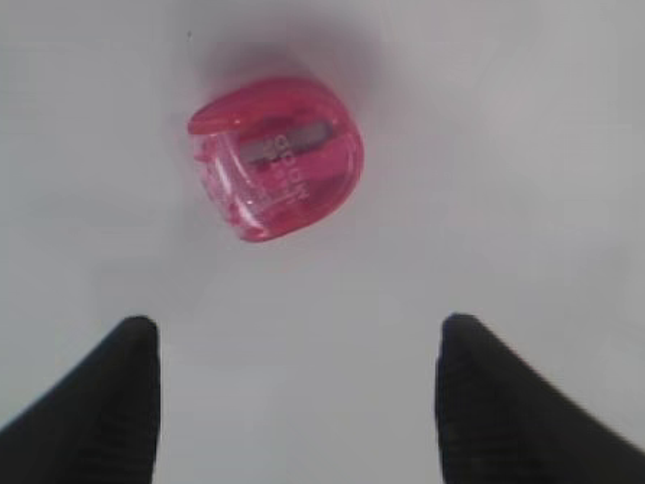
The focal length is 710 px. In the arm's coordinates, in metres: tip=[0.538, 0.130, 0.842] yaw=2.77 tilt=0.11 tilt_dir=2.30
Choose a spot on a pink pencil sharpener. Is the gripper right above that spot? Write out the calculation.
Pink pencil sharpener: pixel (278, 146)
Going straight down, the gripper lands at: (274, 214)
Gap right in the image ≈ 0.001 m
Gap up in the image ≈ 0.017 m
Image right, in the arm's axes = (cos(yaw), sin(yaw)) = (cos(2.77), sin(2.77)) = (-0.932, 0.363)
Image up, in the arm's axes = (-sin(yaw), cos(yaw)) = (-0.363, -0.932)
Move = gap right × image right + gap up × image up = 0.001 × (-0.932, 0.363) + 0.017 × (-0.363, -0.932) = (-0.007, -0.015) m
Goal = tip + move = (0.538, 0.130) + (-0.007, -0.015) = (0.531, 0.115) m
Length of the move = √((-0.007)² + (-0.015)²) = 0.017 m
Lined up (within 0.02 m)? 0.017 < 0.02, so yes
